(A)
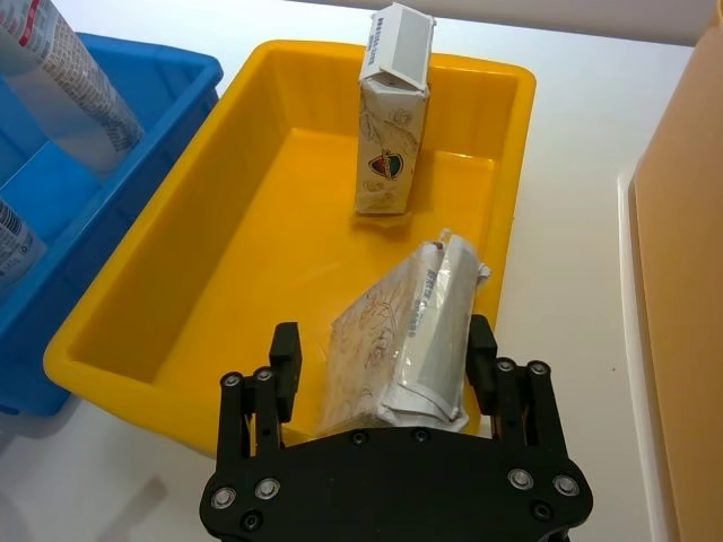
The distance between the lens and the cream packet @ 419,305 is 15.3 centimetres.
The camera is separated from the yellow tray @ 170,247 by 24.3 centimetres.
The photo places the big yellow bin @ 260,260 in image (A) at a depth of 28.5 centimetres.
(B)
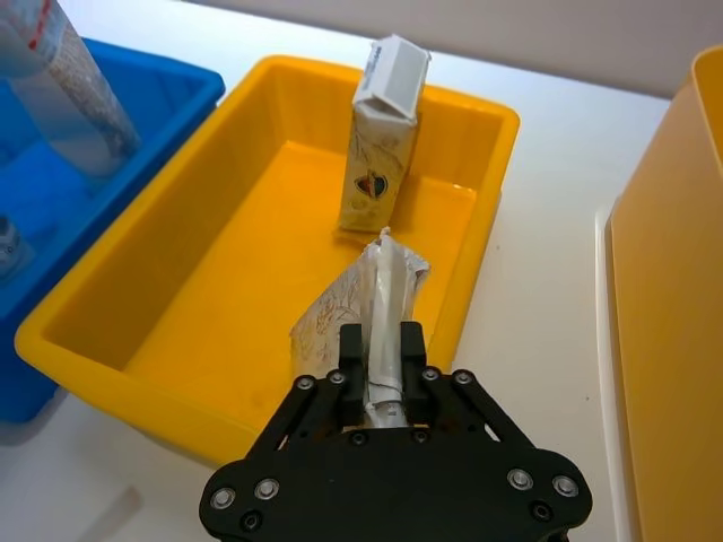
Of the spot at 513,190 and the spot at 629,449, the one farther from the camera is the spot at 513,190.
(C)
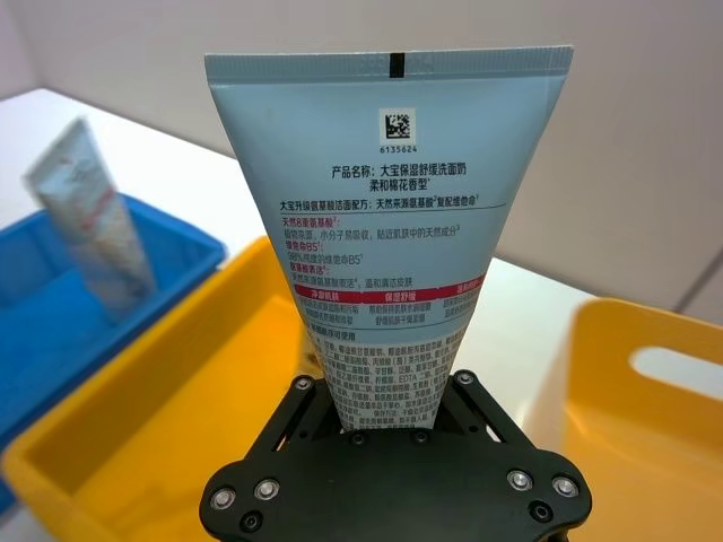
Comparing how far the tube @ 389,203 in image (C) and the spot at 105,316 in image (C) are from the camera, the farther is the spot at 105,316 in image (C).
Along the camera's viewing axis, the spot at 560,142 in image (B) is 36.7 centimetres out.
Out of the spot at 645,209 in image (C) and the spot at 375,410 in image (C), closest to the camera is the spot at 375,410 in image (C).
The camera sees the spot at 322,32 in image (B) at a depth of 44.8 centimetres.
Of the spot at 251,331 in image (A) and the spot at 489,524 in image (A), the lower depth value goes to the spot at 489,524 in image (A).
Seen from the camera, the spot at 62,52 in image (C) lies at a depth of 64.1 centimetres.
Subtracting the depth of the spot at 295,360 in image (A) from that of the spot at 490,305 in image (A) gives 3.4 centimetres.
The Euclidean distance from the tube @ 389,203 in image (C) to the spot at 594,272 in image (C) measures 44.4 centimetres.
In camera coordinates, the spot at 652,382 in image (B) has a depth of 21.1 centimetres.
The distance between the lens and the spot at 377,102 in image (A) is 21.7 centimetres.
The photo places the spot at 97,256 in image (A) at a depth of 23.7 centimetres.
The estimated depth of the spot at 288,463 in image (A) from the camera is 11.1 centimetres.
